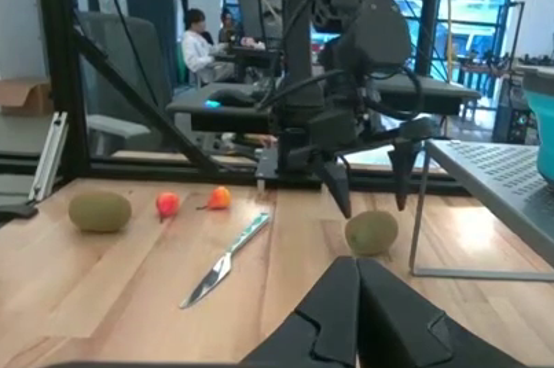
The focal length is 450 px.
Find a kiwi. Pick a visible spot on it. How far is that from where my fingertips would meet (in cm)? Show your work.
Where the fingertips would meet: pixel (362, 273), depth ≈ 10.9 cm
Kiwi: pixel (373, 228), depth ≈ 53.1 cm
Forward = object depth - fingertip depth = 53.1 - 10.9 = 42.2 cm
Right of the fingertips ≈ 5.4 cm
Down from the fingertips ≈ 1.8 cm
Distance = sqrt(forward^2 + right^2 + down^2) = sqrt(42.2^2 + 5.4^2 + 1.8^2) = 42.6 cm
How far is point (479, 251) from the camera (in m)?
0.575
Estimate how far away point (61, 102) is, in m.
0.692
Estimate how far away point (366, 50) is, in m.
0.443
